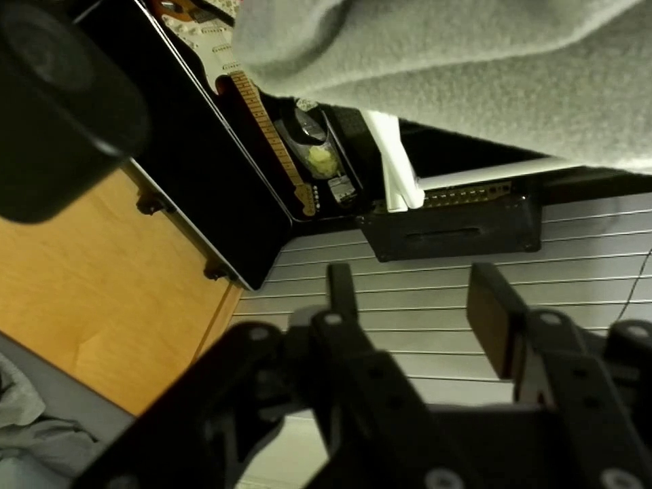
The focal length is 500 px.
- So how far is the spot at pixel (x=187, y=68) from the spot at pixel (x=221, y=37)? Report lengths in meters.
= 0.2
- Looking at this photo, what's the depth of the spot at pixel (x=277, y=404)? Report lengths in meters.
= 0.1
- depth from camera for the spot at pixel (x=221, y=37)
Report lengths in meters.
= 1.5
